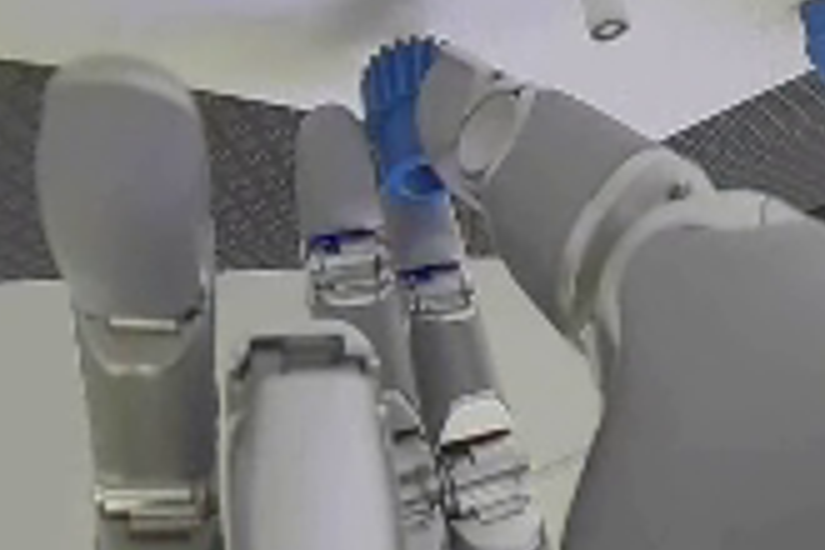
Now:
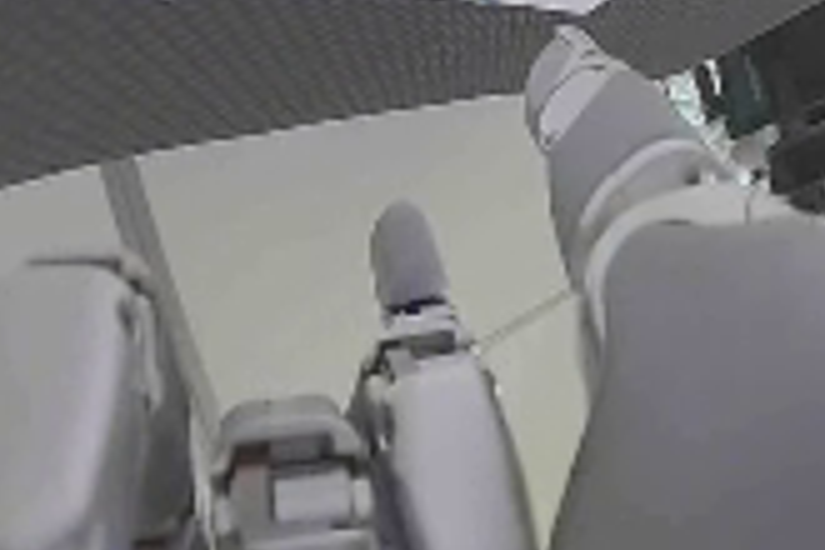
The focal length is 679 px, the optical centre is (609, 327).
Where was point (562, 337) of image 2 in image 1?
[551, 512]
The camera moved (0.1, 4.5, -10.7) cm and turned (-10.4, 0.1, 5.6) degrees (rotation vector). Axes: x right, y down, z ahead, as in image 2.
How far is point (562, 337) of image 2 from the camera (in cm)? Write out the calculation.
Same point in image 1: (551, 512)
Lens distortion: too large to triangulate
Estimated depth ~ 153.9 cm
